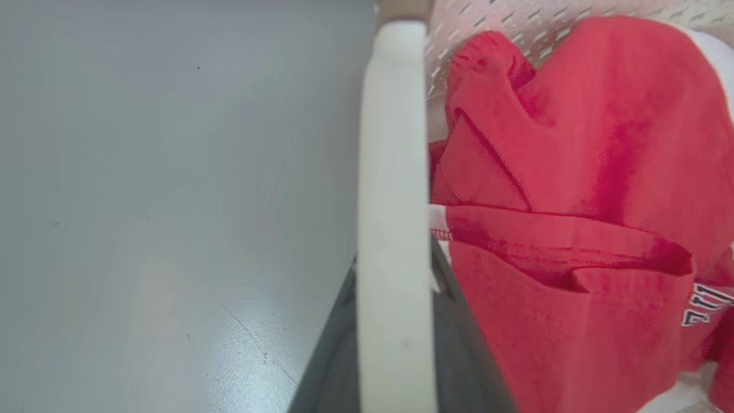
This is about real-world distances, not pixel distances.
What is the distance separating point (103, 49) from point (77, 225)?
154 millimetres

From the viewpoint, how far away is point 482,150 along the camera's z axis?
15.5cm

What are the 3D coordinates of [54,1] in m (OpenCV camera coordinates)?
(-0.274, -0.179, 0.343)

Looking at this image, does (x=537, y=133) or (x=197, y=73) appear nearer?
(x=537, y=133)

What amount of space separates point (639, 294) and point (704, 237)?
54 millimetres

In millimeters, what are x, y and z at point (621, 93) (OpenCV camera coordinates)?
(116, -52, 163)

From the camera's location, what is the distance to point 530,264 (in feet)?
0.508

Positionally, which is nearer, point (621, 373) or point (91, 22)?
point (621, 373)

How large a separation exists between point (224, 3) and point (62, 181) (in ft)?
0.689

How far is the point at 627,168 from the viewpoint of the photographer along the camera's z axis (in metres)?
0.164

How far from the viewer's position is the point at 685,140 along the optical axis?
0.530 feet

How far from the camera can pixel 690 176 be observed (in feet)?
0.544

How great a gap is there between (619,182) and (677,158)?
0.030 m

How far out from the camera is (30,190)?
335mm

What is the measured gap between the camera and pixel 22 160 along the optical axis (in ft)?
1.097

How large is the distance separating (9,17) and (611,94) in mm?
468

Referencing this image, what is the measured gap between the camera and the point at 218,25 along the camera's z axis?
1.191 feet

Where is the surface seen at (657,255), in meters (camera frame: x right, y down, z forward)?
(0.134, 0.023, 0.165)

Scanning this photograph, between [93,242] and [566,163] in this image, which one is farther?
[93,242]

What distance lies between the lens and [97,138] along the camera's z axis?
34.3cm

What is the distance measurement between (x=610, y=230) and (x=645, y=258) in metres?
0.025
